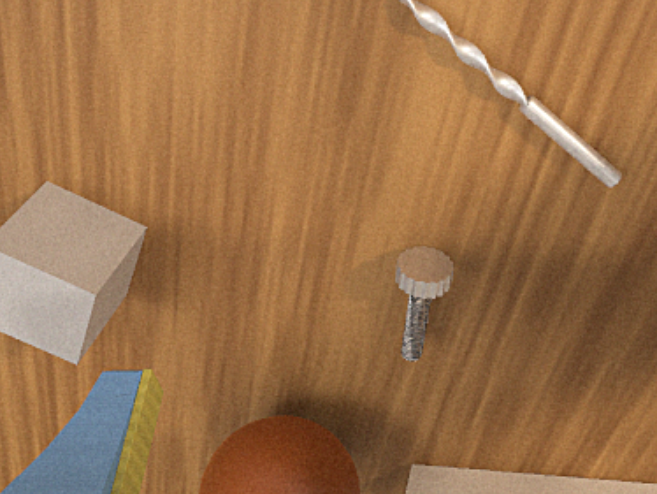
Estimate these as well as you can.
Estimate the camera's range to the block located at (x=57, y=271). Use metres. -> Around 0.175m.
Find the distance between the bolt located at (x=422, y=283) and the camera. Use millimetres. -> Around 166mm.
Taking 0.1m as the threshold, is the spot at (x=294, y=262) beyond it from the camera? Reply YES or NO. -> YES.
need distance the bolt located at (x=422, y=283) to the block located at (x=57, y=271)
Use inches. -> Around 2.9in.
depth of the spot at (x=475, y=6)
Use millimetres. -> Around 140mm.
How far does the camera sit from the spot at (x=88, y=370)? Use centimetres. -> Around 22.9cm.
